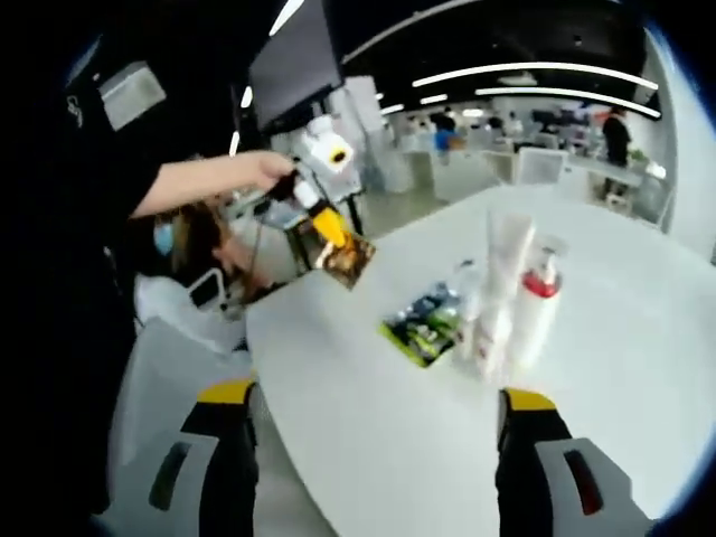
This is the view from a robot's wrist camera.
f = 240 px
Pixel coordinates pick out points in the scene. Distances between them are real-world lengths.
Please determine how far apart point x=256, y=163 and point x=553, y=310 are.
43.1 centimetres.
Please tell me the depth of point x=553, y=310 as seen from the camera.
19.7 centimetres.
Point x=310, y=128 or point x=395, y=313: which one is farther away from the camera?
Point x=395, y=313.
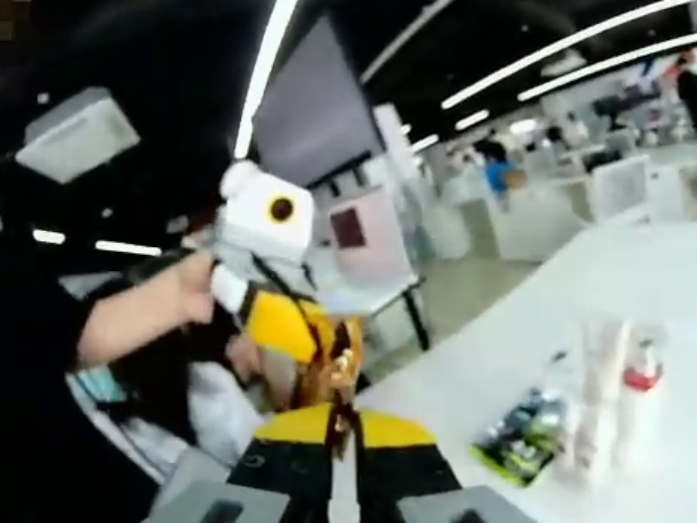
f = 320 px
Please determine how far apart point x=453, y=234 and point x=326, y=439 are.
386.6 centimetres.
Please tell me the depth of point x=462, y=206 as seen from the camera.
351.8 centimetres.
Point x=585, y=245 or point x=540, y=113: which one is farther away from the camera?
Point x=540, y=113.
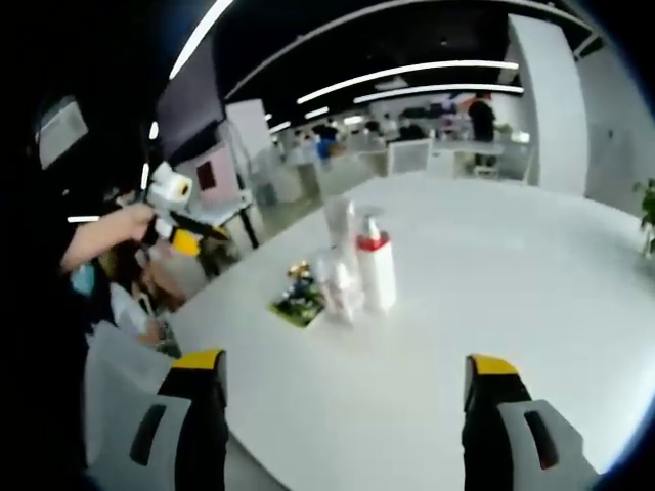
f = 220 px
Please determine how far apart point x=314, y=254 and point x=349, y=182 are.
270.9 centimetres.
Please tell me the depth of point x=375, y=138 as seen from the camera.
376.5 centimetres.
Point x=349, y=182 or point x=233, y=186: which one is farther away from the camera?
Point x=349, y=182.
